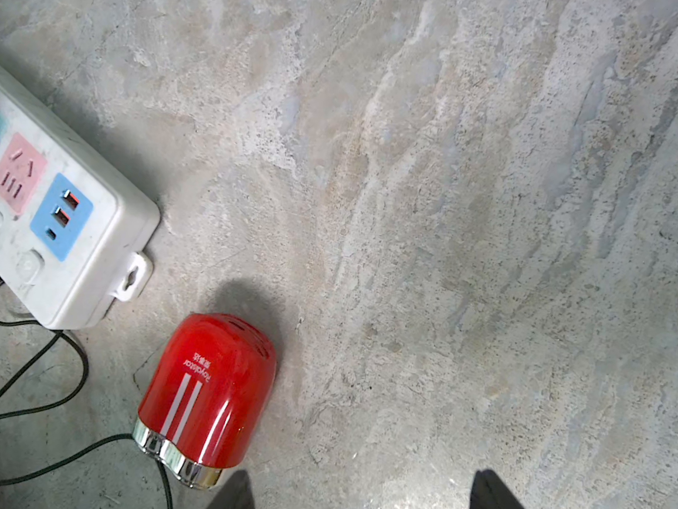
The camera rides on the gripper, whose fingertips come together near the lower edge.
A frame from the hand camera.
is the white power strip more right than the gripper fingers
A: Yes
B: No
=> B
Check the wrist cam and decide if the hand goes up or down to aim at the white power strip.
A: down
B: up
=> B
What is the depth gap between the gripper fingertips and the white power strip, along the approach direction only?
A: 135 mm
B: 70 mm
C: 36 mm
D: 261 mm
=> A
Teleop check — nudging the hand 50 mm forward, would it still be short of the red shaver at (214, 377)?
A: No
B: Yes
=> B
